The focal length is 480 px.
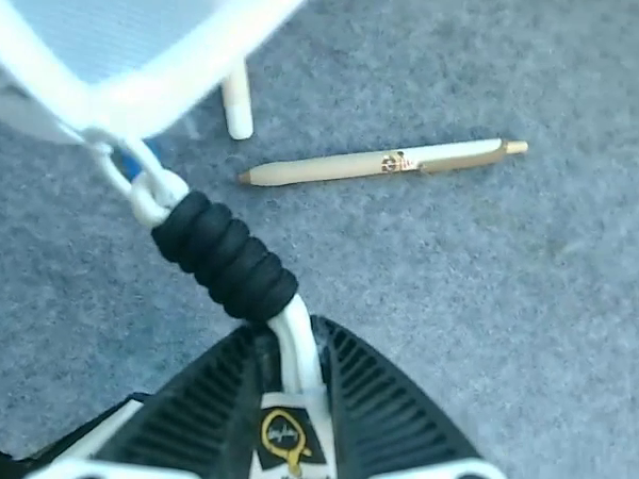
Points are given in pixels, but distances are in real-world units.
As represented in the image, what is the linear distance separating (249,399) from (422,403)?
0.120 feet

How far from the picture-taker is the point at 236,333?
11.9cm

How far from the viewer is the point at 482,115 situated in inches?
9.72

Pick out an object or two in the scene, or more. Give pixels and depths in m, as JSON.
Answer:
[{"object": "slim beige pen", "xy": [383, 161], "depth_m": 0.234}]

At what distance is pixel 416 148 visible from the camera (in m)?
0.24

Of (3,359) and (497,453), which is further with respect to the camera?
(497,453)

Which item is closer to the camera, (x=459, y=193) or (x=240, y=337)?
(x=240, y=337)

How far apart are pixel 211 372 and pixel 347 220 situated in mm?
150

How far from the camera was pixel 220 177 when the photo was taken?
233mm

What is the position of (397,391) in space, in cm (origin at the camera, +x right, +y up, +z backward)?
(1.6, -3.1, -9.8)

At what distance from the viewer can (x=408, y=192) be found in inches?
9.72

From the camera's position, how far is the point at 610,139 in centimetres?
25.7

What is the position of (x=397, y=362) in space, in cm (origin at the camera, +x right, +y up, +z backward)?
(4.2, -6.6, -25.6)

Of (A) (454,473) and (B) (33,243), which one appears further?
(B) (33,243)

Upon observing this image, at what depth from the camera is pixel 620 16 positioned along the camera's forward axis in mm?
249

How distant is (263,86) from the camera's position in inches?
9.06

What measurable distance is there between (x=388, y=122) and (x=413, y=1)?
0.06m

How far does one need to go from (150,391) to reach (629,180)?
0.903 ft
